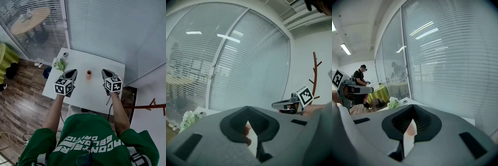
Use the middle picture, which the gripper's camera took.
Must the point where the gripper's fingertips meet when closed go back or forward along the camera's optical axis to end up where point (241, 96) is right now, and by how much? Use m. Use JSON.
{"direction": "forward", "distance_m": 0.402}

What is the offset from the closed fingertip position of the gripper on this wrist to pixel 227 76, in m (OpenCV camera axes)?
(-0.210, -0.115, 0.320)

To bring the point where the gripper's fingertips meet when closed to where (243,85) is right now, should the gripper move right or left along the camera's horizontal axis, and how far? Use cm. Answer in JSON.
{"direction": "left", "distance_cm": 6.7}

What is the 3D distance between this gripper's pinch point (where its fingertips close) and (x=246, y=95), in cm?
43.5

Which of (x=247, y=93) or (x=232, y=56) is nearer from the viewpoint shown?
(x=232, y=56)

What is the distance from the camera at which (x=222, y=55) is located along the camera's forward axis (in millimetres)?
381

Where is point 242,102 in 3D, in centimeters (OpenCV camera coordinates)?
(-7.1, 21.8, 52.8)

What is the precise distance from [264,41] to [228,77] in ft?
2.102

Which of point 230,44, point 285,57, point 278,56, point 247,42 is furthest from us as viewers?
point 285,57

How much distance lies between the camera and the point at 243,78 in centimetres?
49.0

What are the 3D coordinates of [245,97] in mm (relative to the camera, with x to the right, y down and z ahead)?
(-34, 166, 534)

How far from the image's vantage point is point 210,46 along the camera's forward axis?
0.318m

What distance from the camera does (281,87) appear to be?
0.750m

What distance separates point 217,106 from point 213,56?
496 millimetres

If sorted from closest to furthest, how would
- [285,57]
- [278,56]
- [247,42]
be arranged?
1. [247,42]
2. [278,56]
3. [285,57]

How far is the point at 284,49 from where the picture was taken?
683 mm

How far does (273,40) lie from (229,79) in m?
0.860

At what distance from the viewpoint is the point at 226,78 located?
432 mm

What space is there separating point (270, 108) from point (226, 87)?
745 mm

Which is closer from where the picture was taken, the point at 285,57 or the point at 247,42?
the point at 247,42

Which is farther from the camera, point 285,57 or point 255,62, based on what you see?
point 285,57

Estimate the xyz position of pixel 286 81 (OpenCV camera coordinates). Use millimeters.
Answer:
(680, -31, 777)

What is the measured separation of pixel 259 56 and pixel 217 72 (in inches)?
19.00

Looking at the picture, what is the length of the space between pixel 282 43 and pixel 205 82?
1281mm

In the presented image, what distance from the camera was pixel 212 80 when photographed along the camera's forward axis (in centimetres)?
37.8

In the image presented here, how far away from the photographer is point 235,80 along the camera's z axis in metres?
0.465

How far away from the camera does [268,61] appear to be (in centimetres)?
57.7
